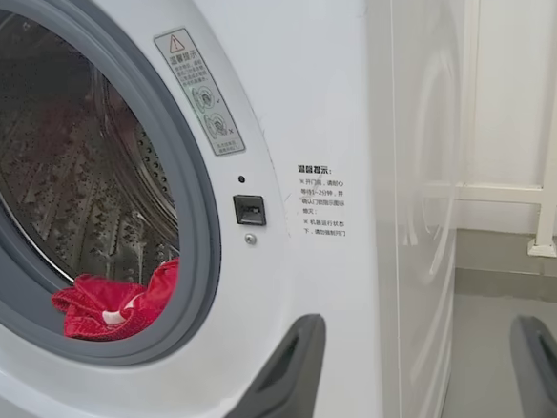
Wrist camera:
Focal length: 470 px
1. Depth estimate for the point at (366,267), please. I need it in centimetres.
Depth: 31.0cm.
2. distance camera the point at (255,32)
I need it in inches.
That's 11.7in.
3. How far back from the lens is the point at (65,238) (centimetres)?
Roughly 74.6cm from the viewpoint.
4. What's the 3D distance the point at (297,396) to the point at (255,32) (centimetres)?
Straight line: 25.0cm.
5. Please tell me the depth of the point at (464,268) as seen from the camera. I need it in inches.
About 44.1in from the camera.
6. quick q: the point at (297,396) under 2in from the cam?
No
